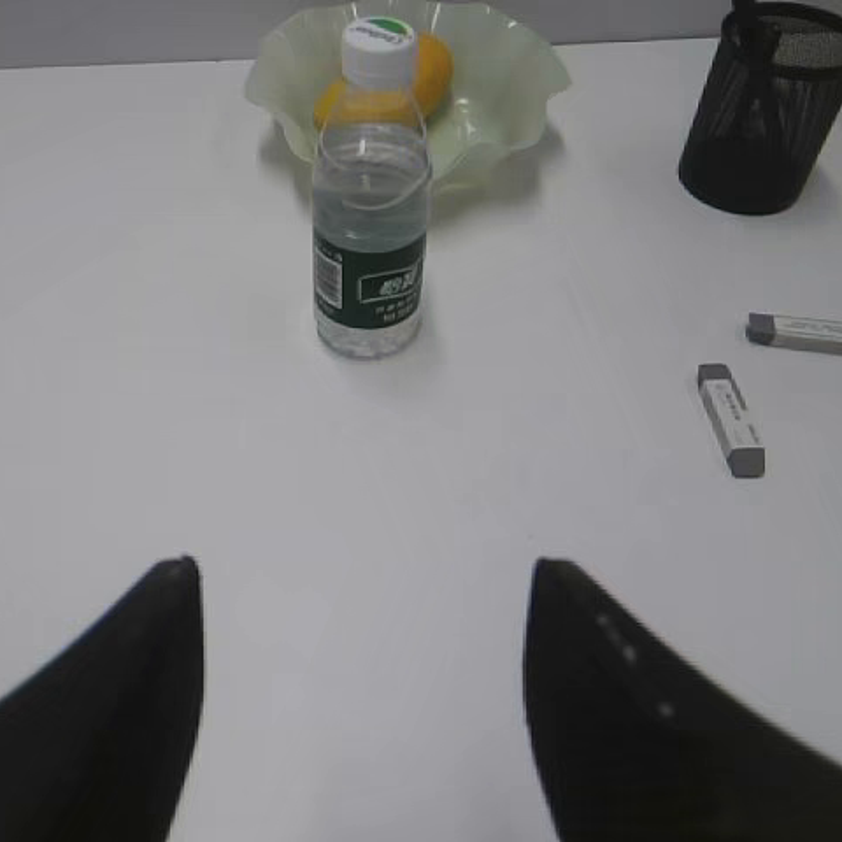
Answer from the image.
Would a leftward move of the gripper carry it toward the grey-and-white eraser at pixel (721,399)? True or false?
false
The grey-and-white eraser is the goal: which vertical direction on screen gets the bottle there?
down
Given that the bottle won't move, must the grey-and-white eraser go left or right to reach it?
left
